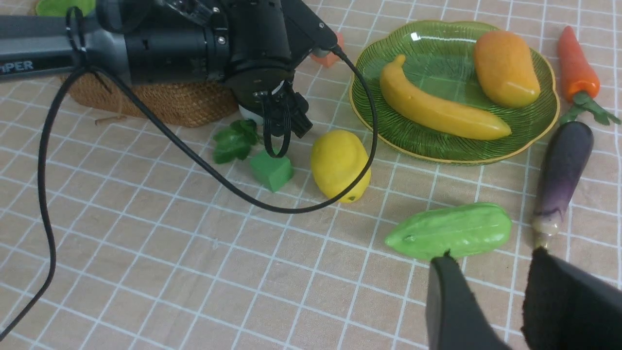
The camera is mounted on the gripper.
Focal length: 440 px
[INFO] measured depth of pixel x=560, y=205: 45.6 cm
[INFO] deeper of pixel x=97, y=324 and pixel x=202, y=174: pixel x=202, y=174
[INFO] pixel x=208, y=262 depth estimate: 48.2 cm
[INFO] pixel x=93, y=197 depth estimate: 54.3 cm
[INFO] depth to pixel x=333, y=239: 48.5 cm
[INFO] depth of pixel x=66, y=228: 52.1 cm
